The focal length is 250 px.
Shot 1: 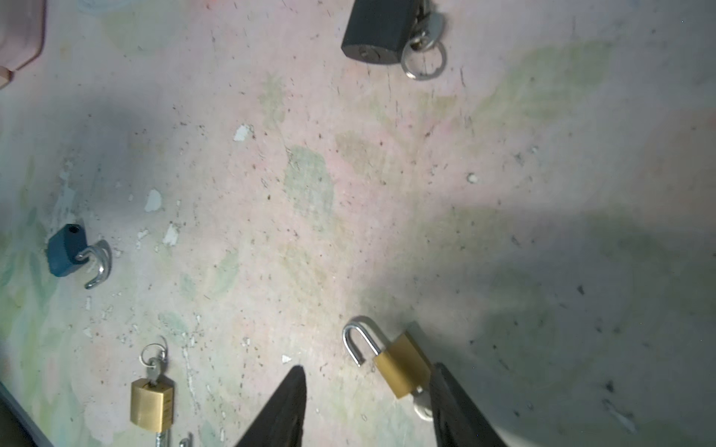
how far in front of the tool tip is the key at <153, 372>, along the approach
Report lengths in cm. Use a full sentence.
The approach-axis offset between the TCP and the key at <153, 372> is 7 cm.

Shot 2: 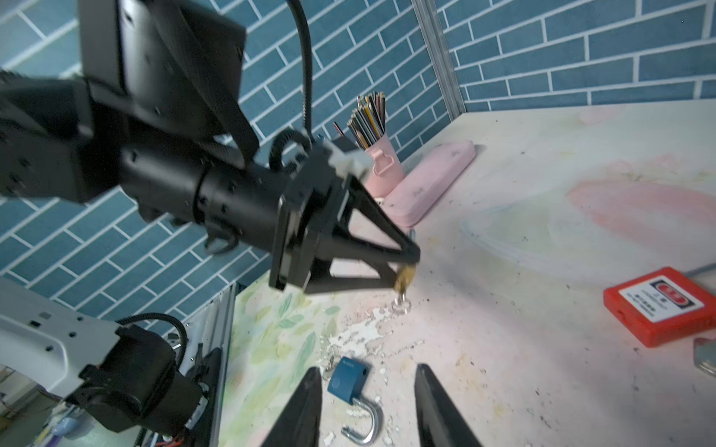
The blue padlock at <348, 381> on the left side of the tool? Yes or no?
yes

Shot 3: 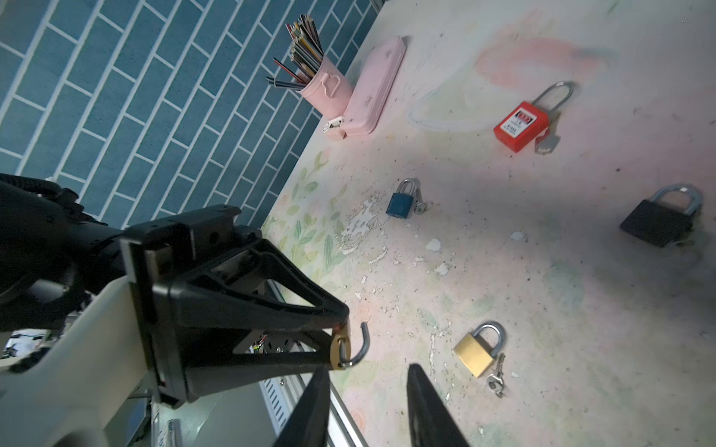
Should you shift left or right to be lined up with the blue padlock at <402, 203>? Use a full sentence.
To bring the tool in line with the blue padlock at <402, 203>, nudge it right.

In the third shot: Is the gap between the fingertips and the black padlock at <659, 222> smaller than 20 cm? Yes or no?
no

